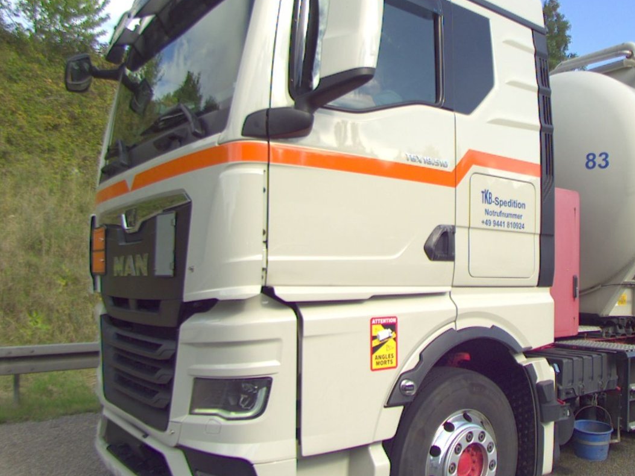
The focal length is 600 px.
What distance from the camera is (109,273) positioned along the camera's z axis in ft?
13.4

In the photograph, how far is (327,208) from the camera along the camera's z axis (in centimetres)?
275

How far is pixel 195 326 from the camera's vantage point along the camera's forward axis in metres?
2.83

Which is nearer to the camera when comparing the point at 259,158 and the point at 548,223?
the point at 259,158

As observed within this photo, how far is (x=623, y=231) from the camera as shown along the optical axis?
494 cm

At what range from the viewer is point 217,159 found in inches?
109

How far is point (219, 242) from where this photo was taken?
2.64 metres

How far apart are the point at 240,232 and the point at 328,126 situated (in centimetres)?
63

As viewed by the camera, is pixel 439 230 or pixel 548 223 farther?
pixel 548 223

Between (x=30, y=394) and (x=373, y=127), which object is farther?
(x=30, y=394)

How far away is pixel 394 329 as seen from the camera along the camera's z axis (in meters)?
2.87

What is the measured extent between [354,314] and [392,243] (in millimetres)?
412

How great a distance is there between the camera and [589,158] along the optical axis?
5.07 meters

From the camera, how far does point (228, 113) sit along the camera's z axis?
2.69 m

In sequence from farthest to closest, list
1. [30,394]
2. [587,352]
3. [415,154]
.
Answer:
[30,394]
[587,352]
[415,154]

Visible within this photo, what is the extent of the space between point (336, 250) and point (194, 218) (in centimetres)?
67

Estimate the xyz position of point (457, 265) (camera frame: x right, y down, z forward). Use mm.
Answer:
(761, 142, 3189)

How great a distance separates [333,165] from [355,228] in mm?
299

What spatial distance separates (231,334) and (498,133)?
1.89m

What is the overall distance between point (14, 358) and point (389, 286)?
5667mm

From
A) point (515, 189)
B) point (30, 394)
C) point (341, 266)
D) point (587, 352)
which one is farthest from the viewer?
point (30, 394)

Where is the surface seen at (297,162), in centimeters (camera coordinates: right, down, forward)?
(-8, -32, 269)

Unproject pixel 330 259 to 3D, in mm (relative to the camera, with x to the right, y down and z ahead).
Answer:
(62, 94, 2753)
